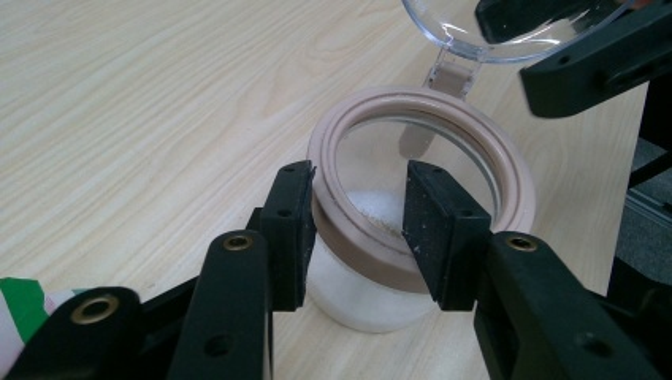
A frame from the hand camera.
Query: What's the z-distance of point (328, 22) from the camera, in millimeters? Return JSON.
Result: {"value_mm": 314}
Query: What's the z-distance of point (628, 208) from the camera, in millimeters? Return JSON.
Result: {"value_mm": 1029}
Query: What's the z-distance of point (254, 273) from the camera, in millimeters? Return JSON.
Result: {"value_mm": 65}
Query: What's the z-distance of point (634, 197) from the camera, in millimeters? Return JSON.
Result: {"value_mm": 1055}
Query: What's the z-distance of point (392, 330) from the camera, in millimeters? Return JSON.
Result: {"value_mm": 176}
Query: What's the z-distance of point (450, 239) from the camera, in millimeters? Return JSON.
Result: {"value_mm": 76}
